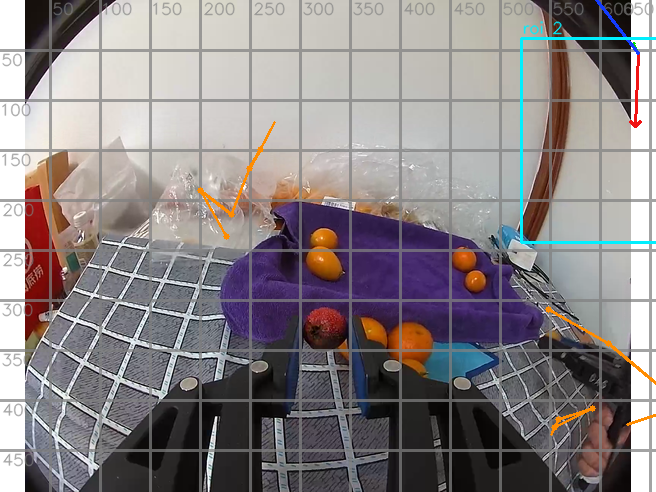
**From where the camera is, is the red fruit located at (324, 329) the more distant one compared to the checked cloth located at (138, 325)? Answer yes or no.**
No

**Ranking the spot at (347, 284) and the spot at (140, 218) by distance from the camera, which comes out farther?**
spot at (140, 218)

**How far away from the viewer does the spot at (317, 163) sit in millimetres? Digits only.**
395

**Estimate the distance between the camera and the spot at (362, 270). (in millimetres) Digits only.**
277

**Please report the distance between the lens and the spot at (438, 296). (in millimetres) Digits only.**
261

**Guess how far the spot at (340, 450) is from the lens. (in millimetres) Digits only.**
111

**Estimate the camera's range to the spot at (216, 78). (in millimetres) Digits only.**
325

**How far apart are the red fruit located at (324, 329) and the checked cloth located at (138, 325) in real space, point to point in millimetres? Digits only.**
169

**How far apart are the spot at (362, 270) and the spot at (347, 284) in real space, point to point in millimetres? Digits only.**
37

